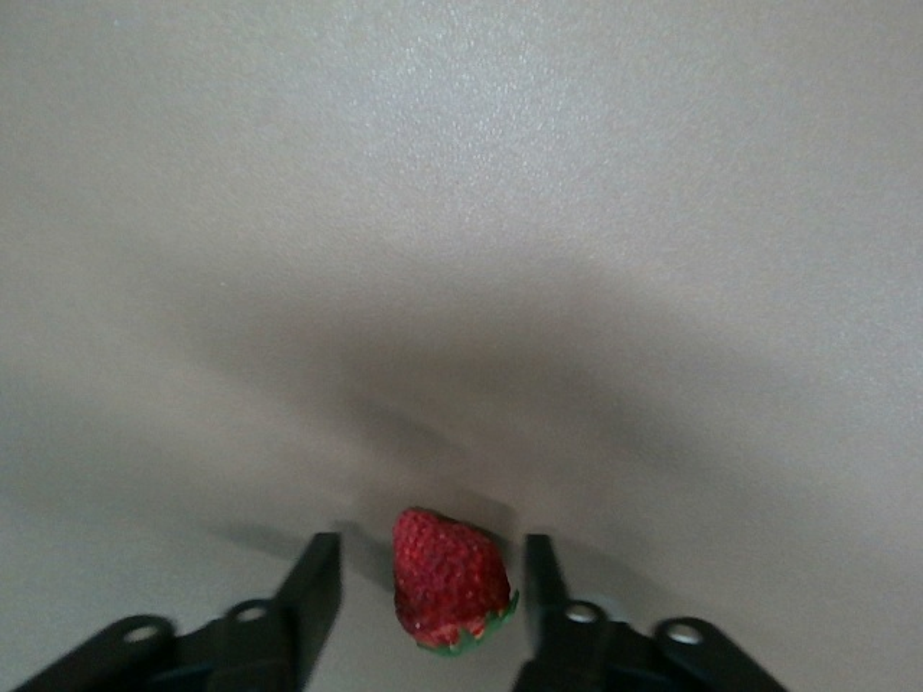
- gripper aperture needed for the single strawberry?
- 0.031 meters
